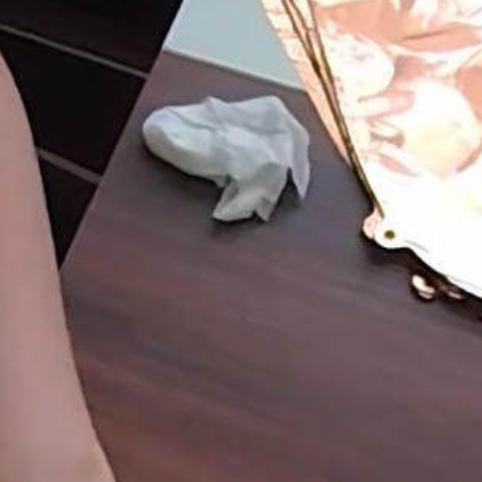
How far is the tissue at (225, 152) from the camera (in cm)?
44.5
